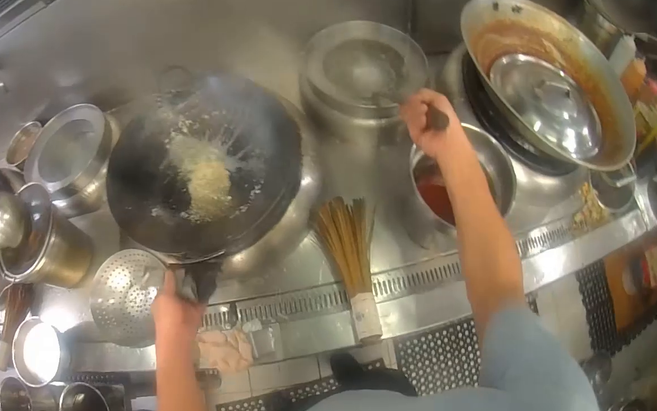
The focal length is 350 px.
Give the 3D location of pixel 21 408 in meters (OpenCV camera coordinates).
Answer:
(-0.781, 0.571, 0.530)

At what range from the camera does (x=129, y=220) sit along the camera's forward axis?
0.633 m

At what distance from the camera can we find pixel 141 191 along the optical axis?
2.289 ft

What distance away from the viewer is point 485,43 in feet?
2.535

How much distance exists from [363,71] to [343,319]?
57.8 cm

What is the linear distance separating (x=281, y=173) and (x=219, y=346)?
0.381 metres

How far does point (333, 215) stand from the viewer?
2.450 feet

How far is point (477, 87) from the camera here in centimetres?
82.0

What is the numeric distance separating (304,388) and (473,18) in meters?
1.401

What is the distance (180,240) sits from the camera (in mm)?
667

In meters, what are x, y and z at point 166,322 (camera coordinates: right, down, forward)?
(-0.238, 0.179, 0.459)

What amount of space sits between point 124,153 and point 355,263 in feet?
1.909

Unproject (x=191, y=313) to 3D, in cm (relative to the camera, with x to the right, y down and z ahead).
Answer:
(-21.0, 17.2, 49.5)

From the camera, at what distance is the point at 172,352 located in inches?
17.11

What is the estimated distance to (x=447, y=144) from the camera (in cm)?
48.4

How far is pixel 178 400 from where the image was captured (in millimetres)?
390
